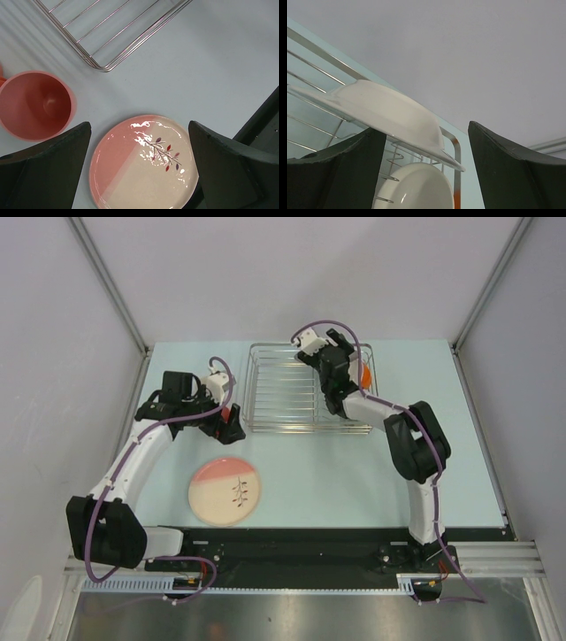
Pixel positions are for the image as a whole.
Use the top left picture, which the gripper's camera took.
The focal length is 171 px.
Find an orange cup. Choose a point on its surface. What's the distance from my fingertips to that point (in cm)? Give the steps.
Where the fingertips would meet: pixel (139, 126), depth ≈ 14.9 cm
Orange cup: pixel (35, 104), depth ≈ 25.4 cm
Forward = object depth − fingertip depth = 25.4 − 14.9 = 10.5 cm
Right of the fingertips ≈ -15.7 cm
Down from the fingertips ≈ -1.9 cm
Straight-line distance = √(forward² + right² + down²) = √(10.5² + (-15.7)² + (-1.9)²) = 19.0 cm
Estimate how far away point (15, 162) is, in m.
0.065
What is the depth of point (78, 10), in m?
0.286
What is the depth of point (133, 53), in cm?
31.1
